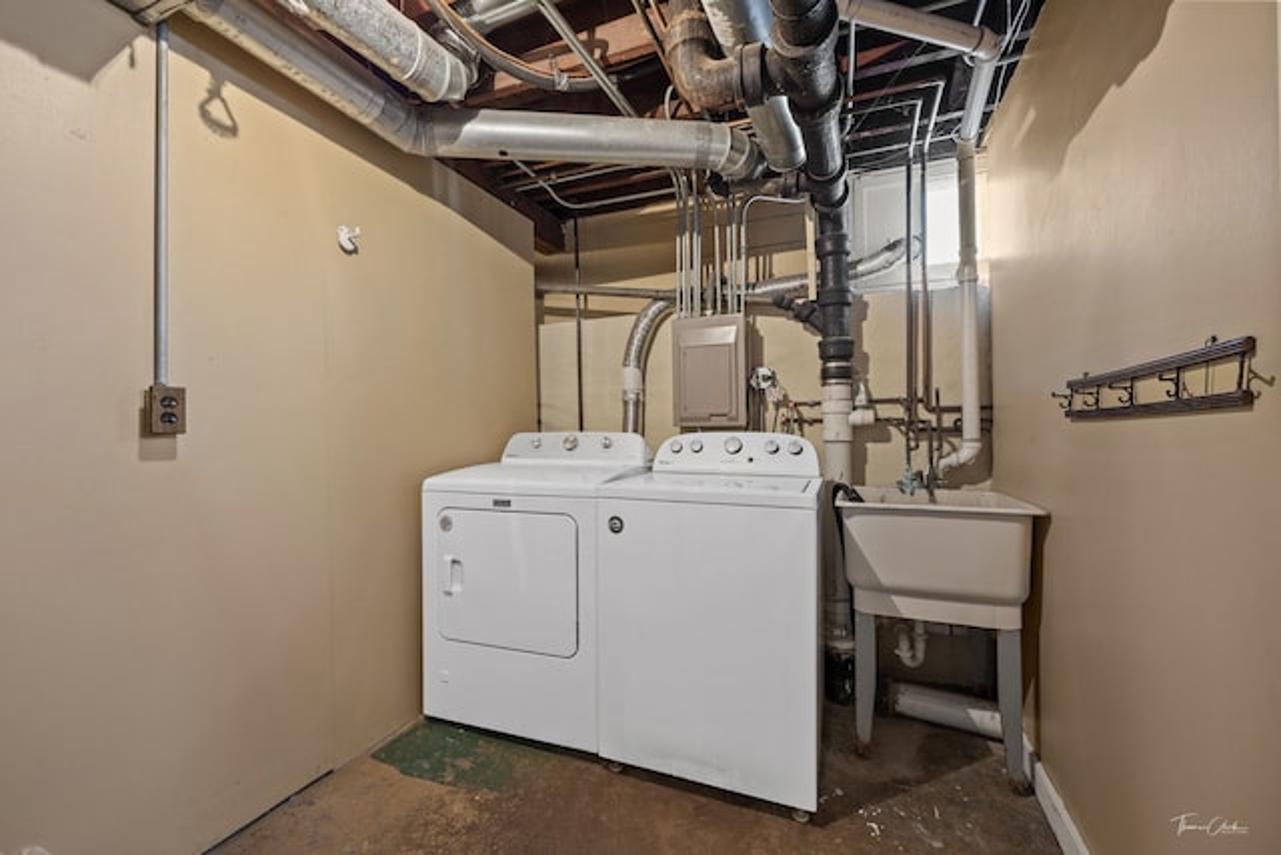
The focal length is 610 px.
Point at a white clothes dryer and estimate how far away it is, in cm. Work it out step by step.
Pixel: (713, 617)
Edges: (713, 433), (717, 785)
Size in pixels = sqrt((717 - 713)^2 + (785 - 433)^2) = 352 px
Real size ≈ 104.6 cm
Depth = focal length * real size / size in pixels = 610 * 104.6 / 352 = 181.3 cm
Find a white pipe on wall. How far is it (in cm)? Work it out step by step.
Pixel: (967, 317)
Edges: (963, 465), (967, 141)
Size in pixels = sqrt((967 - 963)^2 + (465 - 141)^2) = 324 px
Real size ≈ 118.0 cm
Depth = focal length * real size / size in pixels = 610 * 118.0 / 324 = 222.2 cm
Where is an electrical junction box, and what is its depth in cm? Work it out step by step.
Pixel: (709, 371)
Edges: (709, 425), (711, 315)
Size in pixels = sqrt((711 - 709)^2 + (425 - 315)^2) = 110 px
Real size ≈ 45.7 cm
Depth = focal length * real size / size in pixels = 610 * 45.7 / 110 = 253.4 cm
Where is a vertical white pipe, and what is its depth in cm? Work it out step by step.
Pixel: (161, 205)
Edges: (161, 25), (161, 385)
Size in pixels = 385 - 25 = 360 px
Real size ≈ 90.1 cm
Depth = focal length * real size / size in pixels = 610 * 90.1 / 360 = 152.7 cm
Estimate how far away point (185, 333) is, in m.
1.572
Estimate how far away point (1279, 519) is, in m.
1.007
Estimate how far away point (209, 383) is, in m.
1.618
